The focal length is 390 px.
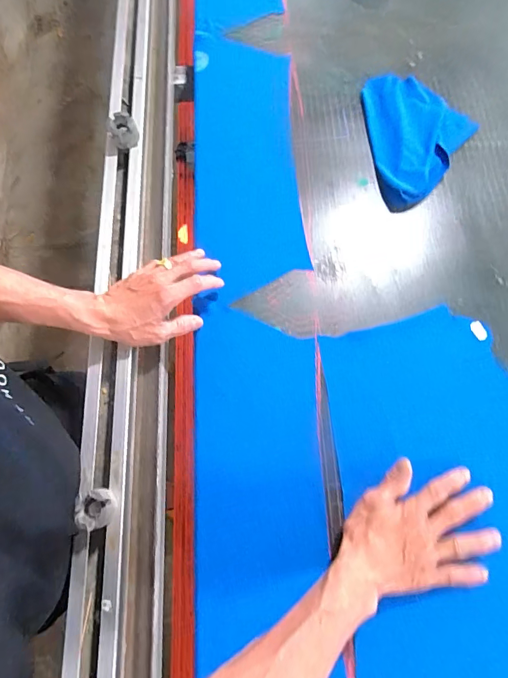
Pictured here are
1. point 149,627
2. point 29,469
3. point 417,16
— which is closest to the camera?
point 29,469

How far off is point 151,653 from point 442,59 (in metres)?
0.85

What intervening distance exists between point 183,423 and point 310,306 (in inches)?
14.16

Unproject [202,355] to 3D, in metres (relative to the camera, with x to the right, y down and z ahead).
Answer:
(-0.067, 0.022, 0.516)

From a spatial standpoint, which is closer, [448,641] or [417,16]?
[448,641]

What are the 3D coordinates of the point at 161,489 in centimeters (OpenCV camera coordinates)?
(-10.7, 17.3, 45.3)

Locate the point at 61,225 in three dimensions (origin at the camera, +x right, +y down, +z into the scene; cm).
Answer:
(-71.3, -42.1, 145.4)

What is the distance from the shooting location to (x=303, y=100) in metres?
0.59

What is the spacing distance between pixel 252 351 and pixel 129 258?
206mm

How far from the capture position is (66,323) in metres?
0.41

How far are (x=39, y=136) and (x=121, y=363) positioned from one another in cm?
151.0

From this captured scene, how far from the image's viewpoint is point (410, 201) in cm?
52.8

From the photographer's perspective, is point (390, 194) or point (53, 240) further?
point (53, 240)

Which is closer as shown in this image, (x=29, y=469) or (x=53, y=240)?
(x=29, y=469)

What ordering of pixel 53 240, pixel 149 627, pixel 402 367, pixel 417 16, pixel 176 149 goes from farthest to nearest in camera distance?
pixel 53 240 > pixel 176 149 > pixel 417 16 > pixel 402 367 > pixel 149 627

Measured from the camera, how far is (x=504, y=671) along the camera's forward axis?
0.38 meters

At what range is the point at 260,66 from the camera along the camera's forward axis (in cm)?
59.9

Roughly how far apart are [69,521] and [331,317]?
0.36 metres

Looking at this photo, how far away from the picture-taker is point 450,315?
0.49m

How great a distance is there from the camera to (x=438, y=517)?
41.0 cm

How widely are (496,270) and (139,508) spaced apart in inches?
20.66

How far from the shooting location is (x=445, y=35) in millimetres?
591

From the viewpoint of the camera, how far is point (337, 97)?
59.4 centimetres
